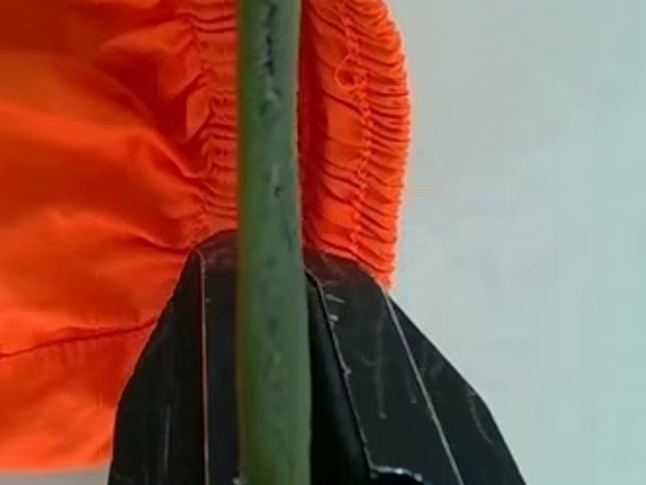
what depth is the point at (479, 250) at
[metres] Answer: It's roughly 0.236m from the lens.
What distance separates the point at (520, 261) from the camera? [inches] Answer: Estimated at 9.6in.
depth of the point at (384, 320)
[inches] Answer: About 2.8in.
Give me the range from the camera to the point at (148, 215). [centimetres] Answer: Around 12.3cm.
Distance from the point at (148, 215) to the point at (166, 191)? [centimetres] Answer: My estimate is 0.5cm.
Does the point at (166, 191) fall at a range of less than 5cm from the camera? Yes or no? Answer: no
